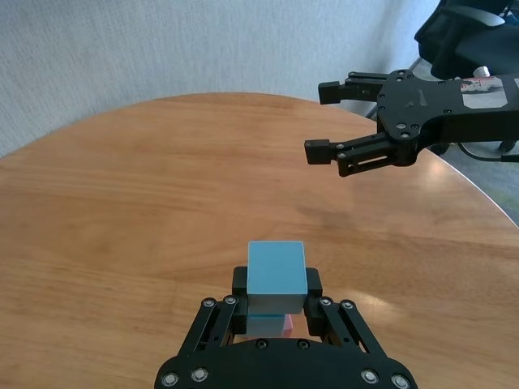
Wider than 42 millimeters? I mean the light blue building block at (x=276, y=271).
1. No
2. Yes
1. No
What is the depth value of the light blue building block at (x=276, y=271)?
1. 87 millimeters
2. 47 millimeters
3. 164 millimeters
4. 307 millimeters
3. 164 millimeters
